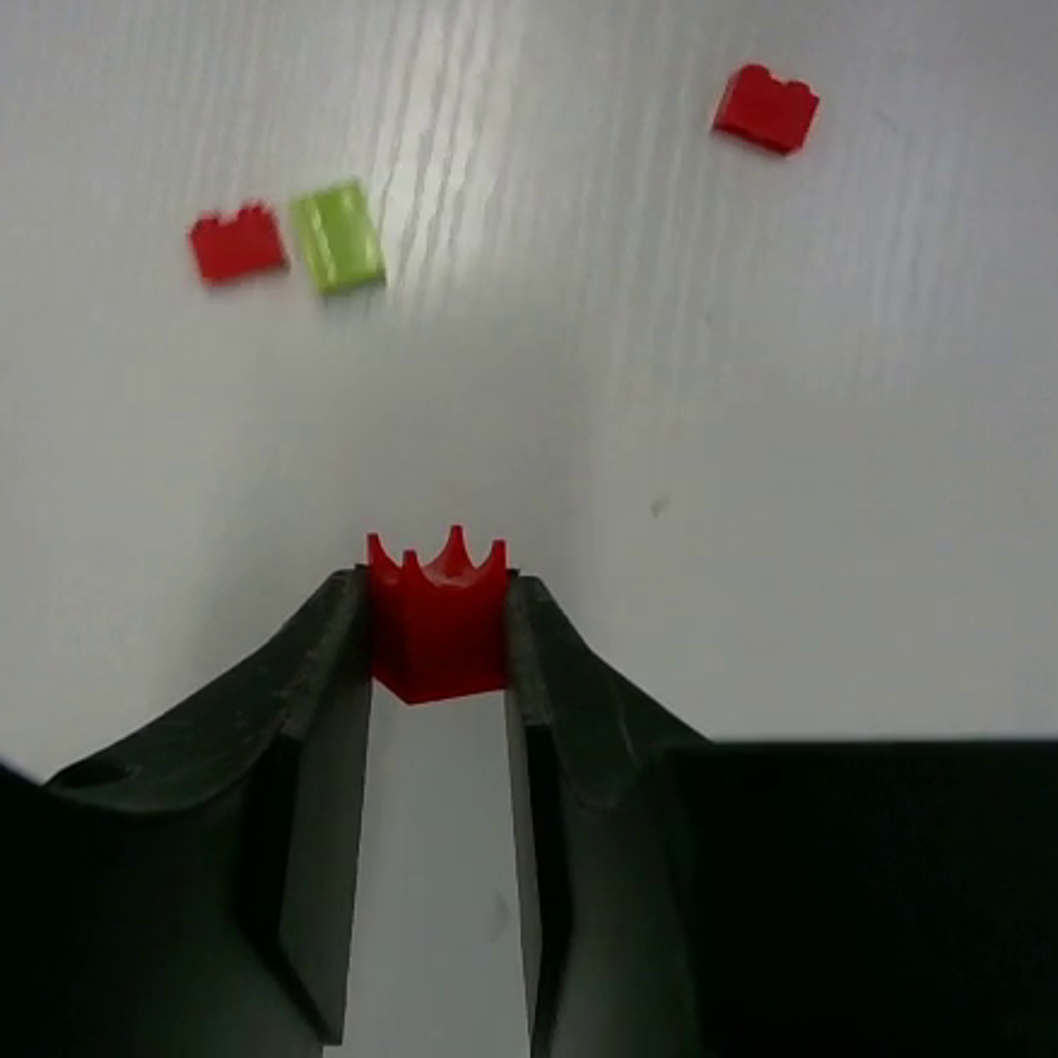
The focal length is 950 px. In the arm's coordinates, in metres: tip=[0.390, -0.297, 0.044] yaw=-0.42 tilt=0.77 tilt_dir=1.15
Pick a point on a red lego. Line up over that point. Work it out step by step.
Red lego: pixel (437, 613)
Going straight down, the gripper lands at: (438, 597)
Gap right in the image ≈ 0.000 m
Gap up in the image ≈ 0.000 m
Image right, in the arm's axes = (cos(yaw), sin(yaw)) = (cos(-0.42), sin(-0.42)) = (0.913, -0.408)
Image up, in the arm's axes = (-sin(yaw), cos(yaw)) = (0.408, 0.913)
Move = gap right × image right + gap up × image up = 0.000 × (0.913, -0.408) + 0.000 × (0.408, 0.913) = (0.000, 0.000) m
Goal = tip + move = (0.390, -0.297) + (0.000, 0.000) = (0.390, -0.297) m
Length of the move = √(0.000² + 0.000²) = 0.000 m
Lined up before the move (within 0.02 m)? 0.000 < 0.02, so yes
